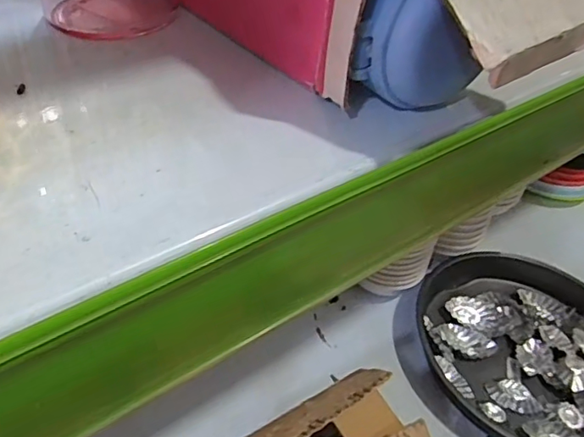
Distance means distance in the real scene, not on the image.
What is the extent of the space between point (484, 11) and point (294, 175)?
0.073 meters

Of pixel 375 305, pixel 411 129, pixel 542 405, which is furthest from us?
pixel 375 305

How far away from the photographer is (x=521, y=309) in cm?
58.6

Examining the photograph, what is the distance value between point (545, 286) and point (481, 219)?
10.0 centimetres

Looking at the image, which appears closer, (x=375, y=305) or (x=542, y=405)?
(x=542, y=405)

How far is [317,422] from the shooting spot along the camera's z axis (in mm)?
337

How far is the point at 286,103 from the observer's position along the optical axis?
19.9 centimetres

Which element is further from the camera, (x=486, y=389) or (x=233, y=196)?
(x=486, y=389)

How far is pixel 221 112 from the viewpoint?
0.190 meters

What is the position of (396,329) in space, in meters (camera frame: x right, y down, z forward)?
(0.103, 0.109, 0.562)

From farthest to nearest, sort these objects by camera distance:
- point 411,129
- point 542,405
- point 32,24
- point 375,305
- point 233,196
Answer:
point 375,305 → point 542,405 → point 32,24 → point 411,129 → point 233,196

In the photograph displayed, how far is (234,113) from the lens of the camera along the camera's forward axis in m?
0.191

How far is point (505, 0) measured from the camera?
0.158 meters

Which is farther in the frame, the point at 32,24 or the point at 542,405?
the point at 542,405

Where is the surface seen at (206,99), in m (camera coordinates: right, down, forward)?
(-0.033, -0.046, 0.196)

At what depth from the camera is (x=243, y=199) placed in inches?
6.18

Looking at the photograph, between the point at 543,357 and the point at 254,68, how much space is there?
0.472 m

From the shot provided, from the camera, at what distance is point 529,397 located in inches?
20.70

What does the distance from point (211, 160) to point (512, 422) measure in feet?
1.484

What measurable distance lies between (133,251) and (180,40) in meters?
0.133

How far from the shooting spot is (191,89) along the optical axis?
0.661 feet

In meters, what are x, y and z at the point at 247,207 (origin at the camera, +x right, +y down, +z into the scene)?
(-0.013, -0.004, 0.155)

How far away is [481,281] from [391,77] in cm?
48.3
